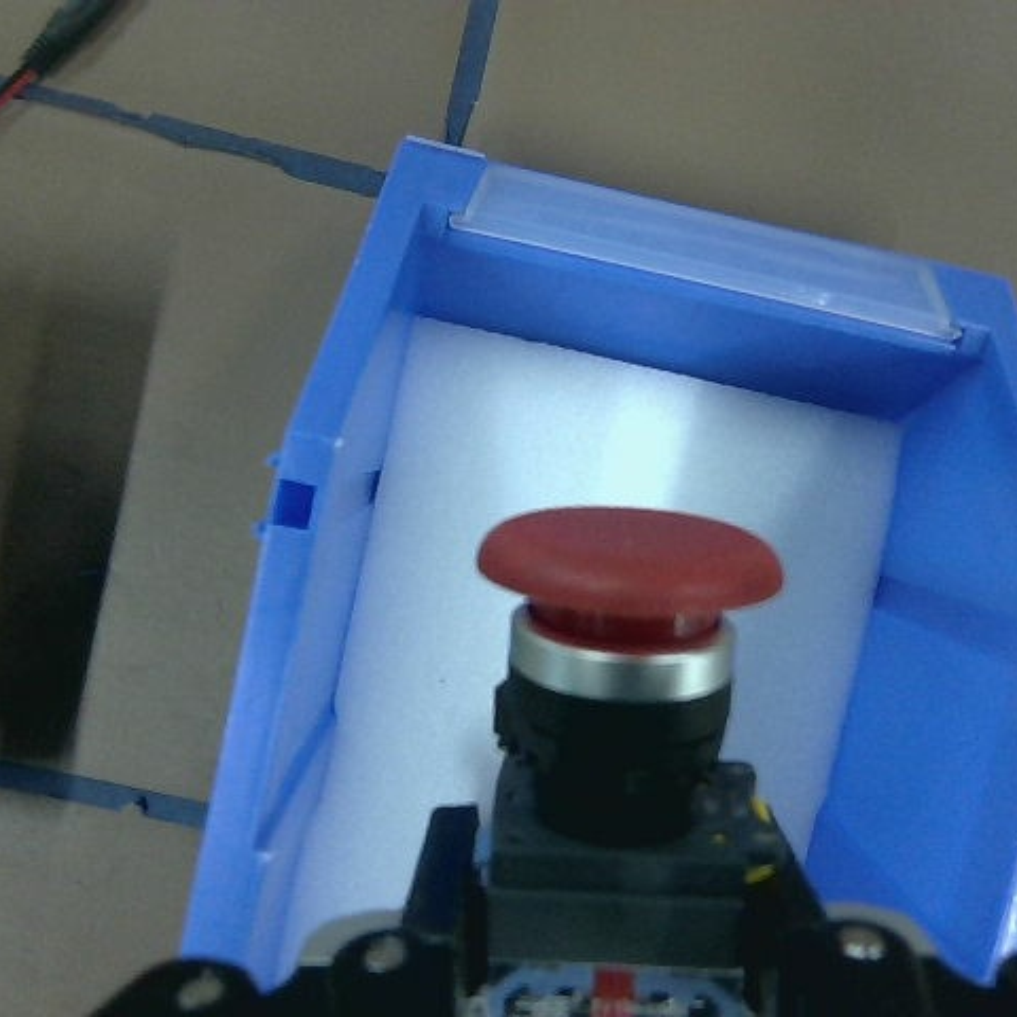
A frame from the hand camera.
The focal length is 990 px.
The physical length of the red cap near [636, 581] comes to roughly 4 centimetres.
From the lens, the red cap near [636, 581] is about 13 centimetres away.
